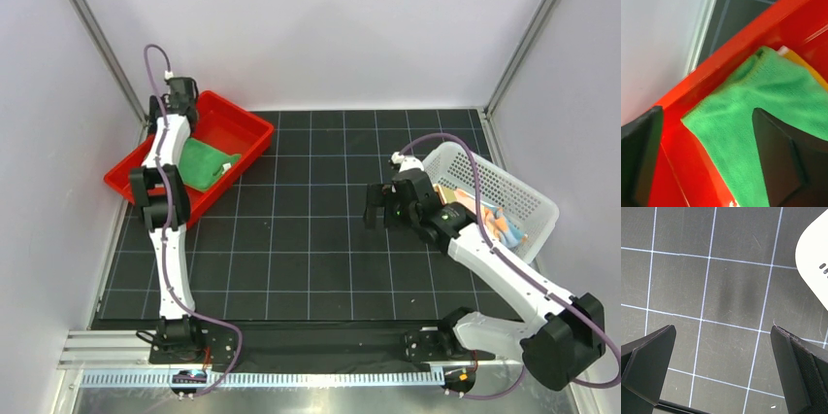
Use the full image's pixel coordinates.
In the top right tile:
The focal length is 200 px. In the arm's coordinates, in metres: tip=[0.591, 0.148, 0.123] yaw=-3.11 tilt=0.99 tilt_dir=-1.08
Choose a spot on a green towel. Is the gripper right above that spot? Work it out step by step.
Green towel: at (778, 101)
Going straight down, the gripper lands at: (739, 105)
Gap right in the picture ~ 0.037 m
Gap up in the picture ~ 0.006 m
Picture right, in the arm's axes = (cos(yaw), sin(yaw)) = (cos(-3.11), sin(-3.11)) = (-1.000, -0.032)
Picture up, in the arm's axes = (-sin(yaw), cos(yaw)) = (0.032, -1.000)
Move = gap right * picture right + gap up * picture up = 0.037 * (-1.000, -0.032) + 0.006 * (0.032, -1.000) = (-0.037, -0.007) m
Goal = tip + move = (0.591, 0.148) + (-0.037, -0.007) = (0.554, 0.141) m
Distance to move = sqrt((-0.037)**2 + (-0.007)**2) = 0.038 m
Lined up (within 0.02 m)? 0.038 >= 0.02, so no
